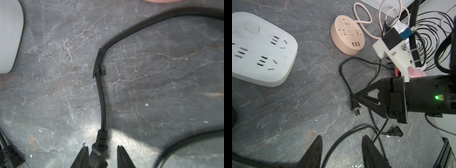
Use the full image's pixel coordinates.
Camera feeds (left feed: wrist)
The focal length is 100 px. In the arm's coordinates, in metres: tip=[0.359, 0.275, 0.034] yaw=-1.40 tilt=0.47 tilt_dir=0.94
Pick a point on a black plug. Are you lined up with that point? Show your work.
Black plug: at (98, 157)
Going straight down, the gripper lands at: (107, 142)
Offset right in the image: about -0.007 m
Offset up in the image: about -0.011 m
Image right, in the arm's axes = (cos(yaw), sin(yaw)) = (cos(-1.40), sin(-1.40)) = (0.170, -0.985)
Image up, in the arm's axes = (-sin(yaw), cos(yaw)) = (0.985, 0.170)
Move = offset right * image right + offset up * image up = -0.007 * (0.170, -0.985) + (-0.011) * (0.985, 0.170) = (-0.012, 0.005) m
Target = tip + move = (0.359, 0.275) + (-0.012, 0.005) = (0.347, 0.280) m
Length of the move = sqrt((-0.012)^2 + 0.005^2) = 0.013 m
Lined up (within 0.02 m)? 0.013 < 0.02, so yes
